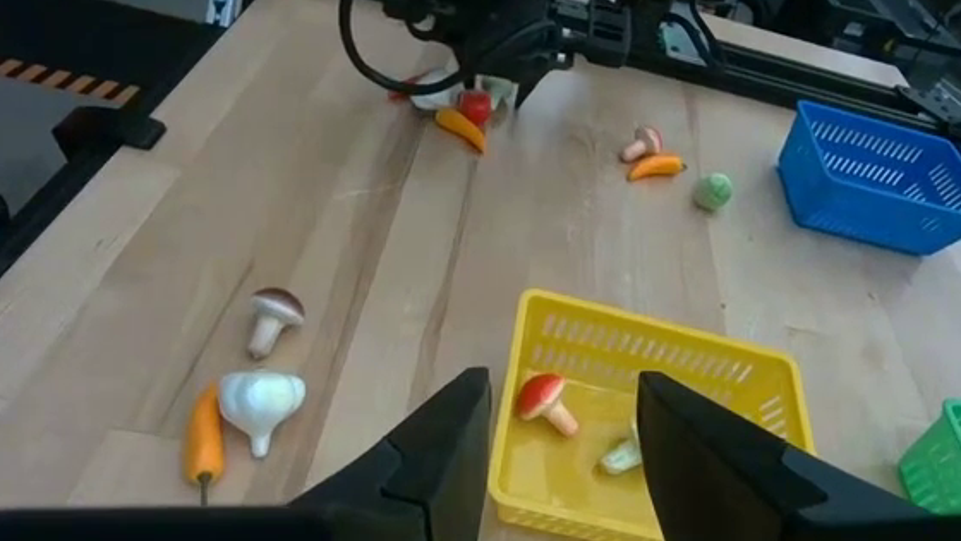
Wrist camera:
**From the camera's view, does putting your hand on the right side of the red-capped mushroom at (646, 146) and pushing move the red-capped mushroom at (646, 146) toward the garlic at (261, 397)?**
Yes.

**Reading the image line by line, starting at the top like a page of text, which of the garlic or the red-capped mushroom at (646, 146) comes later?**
The garlic.

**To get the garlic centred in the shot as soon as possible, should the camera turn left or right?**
Left.

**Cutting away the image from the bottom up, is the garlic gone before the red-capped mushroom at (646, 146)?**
Yes.

